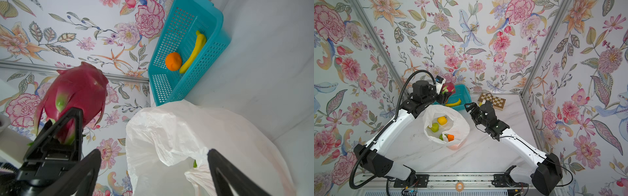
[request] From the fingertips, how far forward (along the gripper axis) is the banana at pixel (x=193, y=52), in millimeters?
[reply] 342 mm
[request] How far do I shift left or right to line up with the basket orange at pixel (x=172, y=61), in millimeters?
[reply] 90 mm to the right
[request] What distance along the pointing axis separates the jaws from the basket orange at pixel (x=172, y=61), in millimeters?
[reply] 403 mm
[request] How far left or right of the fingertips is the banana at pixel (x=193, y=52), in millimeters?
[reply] 149 mm to the right
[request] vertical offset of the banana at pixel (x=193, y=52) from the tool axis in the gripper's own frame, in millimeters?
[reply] 32 mm up
